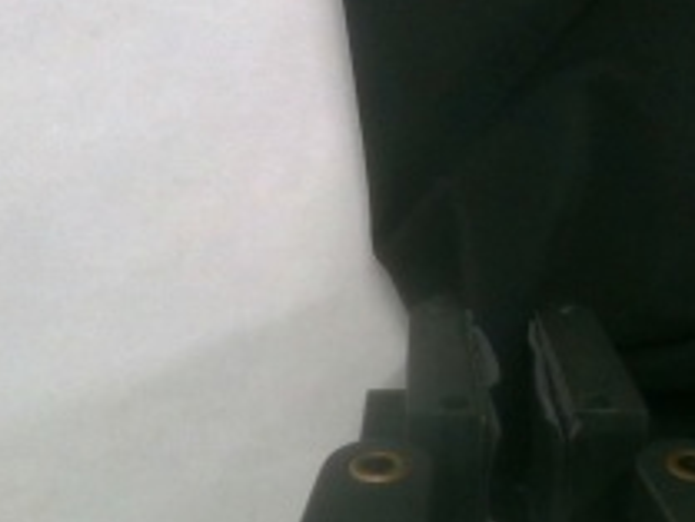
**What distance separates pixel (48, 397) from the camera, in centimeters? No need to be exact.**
11 centimeters

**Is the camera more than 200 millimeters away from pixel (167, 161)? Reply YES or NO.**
NO

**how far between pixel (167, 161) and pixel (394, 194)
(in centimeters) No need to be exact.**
4 centimeters

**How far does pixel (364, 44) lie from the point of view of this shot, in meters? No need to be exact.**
0.11 meters

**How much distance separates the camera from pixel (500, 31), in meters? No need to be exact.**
0.11 meters

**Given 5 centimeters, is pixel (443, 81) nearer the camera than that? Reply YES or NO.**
NO

